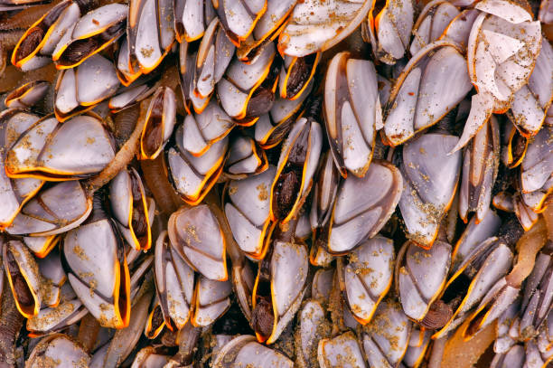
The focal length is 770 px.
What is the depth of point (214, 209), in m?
0.265
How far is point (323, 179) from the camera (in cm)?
24.8
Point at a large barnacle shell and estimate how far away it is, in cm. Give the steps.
Location: (351, 112)
Opposite edges: (348, 52), (354, 174)
Apparent size = √((354 - 348)² + (174 - 52)²) = 122 px
True size ≈ 3.8 cm
Depth = focal length × true size / apparent size = 770 × 3.8 / 122 = 24.0 cm
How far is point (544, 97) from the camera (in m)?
0.252
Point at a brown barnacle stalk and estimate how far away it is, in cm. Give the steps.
Location: (120, 154)
Opposite edges: (92, 193), (150, 99)
Apparent size = √((150 - 92)² + (193 - 99)²) = 110 px
True size ≈ 3.6 cm
Depth = focal length × true size / apparent size = 770 × 3.6 / 110 = 25.2 cm
